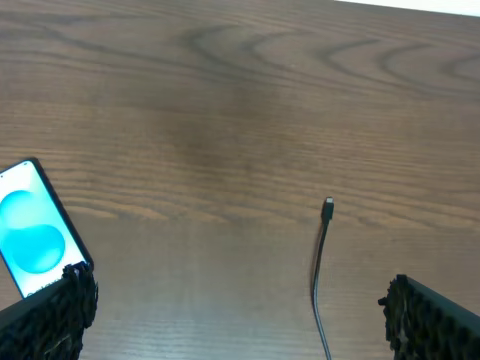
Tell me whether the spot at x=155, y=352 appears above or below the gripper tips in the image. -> The spot at x=155, y=352 appears below the gripper tips in the image.
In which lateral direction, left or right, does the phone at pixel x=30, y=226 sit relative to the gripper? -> Left for the phone at pixel x=30, y=226.
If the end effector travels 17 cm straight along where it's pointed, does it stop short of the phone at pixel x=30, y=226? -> yes
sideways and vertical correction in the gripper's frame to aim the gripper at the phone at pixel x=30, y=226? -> It's 23.8 cm left and 13.6 cm down.
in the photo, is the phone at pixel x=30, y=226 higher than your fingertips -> Yes.
